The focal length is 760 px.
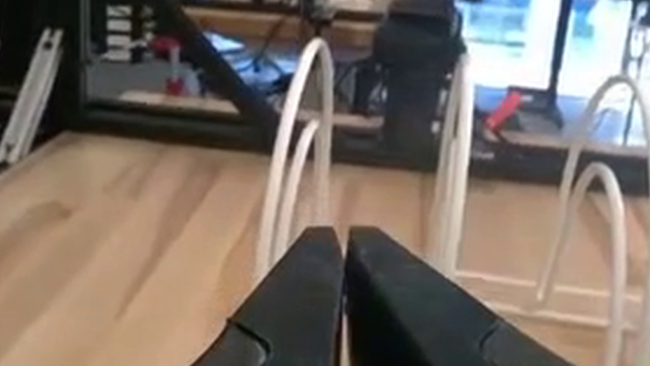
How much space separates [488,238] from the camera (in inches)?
24.28

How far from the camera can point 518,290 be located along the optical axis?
1.755 feet

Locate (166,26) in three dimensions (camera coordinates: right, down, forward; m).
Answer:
(-0.163, -0.160, 0.765)

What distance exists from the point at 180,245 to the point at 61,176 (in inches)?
6.99

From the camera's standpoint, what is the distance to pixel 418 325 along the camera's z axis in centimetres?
7.6

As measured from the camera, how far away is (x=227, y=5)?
226.4 centimetres

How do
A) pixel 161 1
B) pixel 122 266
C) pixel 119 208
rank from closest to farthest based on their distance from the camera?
pixel 122 266, pixel 119 208, pixel 161 1

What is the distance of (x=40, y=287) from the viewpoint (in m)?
0.481

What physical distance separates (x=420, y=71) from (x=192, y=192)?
0.251 metres

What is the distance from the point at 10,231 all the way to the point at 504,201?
1.385 ft

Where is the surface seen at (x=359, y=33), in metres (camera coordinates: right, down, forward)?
(0.091, -0.399, 2.018)

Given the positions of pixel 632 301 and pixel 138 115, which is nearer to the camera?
pixel 632 301

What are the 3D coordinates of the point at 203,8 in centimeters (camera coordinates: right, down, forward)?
(-36.0, -51.9, 221.7)

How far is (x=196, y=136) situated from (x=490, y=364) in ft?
2.394

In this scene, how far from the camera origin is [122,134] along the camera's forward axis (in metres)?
0.788

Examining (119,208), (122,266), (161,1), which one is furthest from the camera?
(161,1)

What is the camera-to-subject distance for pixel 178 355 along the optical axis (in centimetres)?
42.6

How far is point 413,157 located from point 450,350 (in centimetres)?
69.4

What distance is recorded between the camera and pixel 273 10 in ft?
7.243

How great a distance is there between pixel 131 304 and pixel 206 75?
1.165 ft

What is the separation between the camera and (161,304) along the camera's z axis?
1.562 ft

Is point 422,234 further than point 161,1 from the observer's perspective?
No
